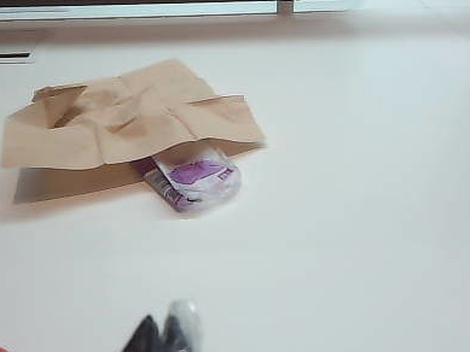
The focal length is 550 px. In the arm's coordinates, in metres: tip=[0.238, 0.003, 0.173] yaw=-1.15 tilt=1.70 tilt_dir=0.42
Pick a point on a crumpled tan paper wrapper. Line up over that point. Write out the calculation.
Crumpled tan paper wrapper: pixel (126, 128)
Spot straight below the gripper: below the picture
Gap right in the picture: about -0.072 m
Gap up in the picture: about 0.314 m
Picture right, in the arm's axes = (cos(yaw), sin(yaw)) = (cos(-1.15), sin(-1.15)) = (0.408, -0.913)
Picture up, in the arm's axes = (-sin(yaw), cos(yaw)) = (0.913, 0.408)
Move = gap right * picture right + gap up * picture up = -0.072 * (0.408, -0.913) + 0.314 * (0.913, 0.408) = (0.257, 0.194) m
Goal = tip + move = (0.238, 0.003) + (0.257, 0.194) = (0.495, 0.197) m
Distance to move = sqrt(0.257^2 + 0.194^2) = 0.322 m
Lined up already (within 0.02 m)? 0.322 >= 0.02, so no
